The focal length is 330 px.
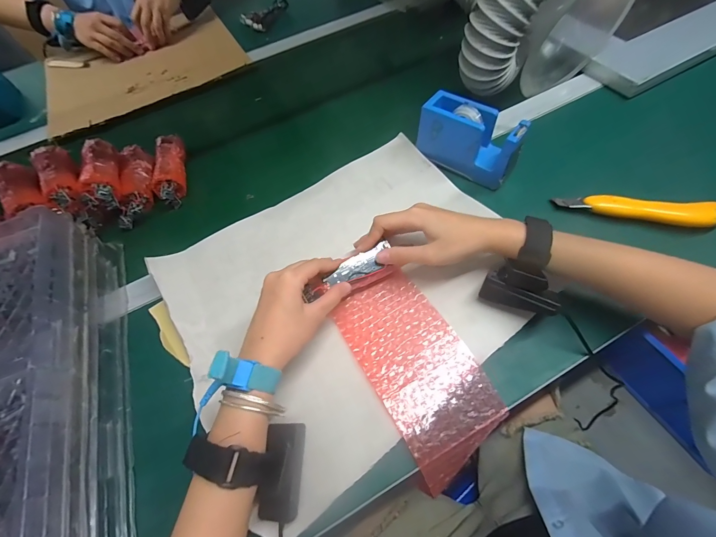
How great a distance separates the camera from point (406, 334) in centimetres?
34.4

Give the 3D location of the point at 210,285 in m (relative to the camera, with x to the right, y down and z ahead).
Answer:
(-0.176, 0.021, 0.392)

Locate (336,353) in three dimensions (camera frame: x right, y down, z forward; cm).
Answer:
(-2.2, 8.8, 34.2)

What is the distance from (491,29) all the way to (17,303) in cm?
59.9

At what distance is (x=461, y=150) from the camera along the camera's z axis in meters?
0.432

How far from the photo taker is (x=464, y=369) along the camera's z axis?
318 millimetres

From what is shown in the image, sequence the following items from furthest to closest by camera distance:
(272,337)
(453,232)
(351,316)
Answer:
1. (351,316)
2. (453,232)
3. (272,337)

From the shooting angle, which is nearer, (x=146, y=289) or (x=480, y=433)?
(x=480, y=433)

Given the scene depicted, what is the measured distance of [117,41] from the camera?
0.689 meters

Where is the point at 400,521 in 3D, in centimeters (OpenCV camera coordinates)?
(6.1, 36.3, 47.2)

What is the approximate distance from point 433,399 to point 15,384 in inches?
14.85

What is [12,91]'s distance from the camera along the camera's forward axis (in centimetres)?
67.0

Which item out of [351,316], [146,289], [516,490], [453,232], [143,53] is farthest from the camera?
[143,53]

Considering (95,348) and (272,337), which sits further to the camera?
(95,348)

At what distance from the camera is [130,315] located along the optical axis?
395mm

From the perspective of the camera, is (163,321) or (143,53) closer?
(163,321)

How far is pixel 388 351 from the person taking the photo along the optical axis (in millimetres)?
336

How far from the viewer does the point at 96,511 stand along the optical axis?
0.265 m

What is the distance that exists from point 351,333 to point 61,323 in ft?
0.926

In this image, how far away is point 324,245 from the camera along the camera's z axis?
413mm

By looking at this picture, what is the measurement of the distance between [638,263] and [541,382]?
137mm

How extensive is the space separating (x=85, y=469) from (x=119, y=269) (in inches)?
9.58

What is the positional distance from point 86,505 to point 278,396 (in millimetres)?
163
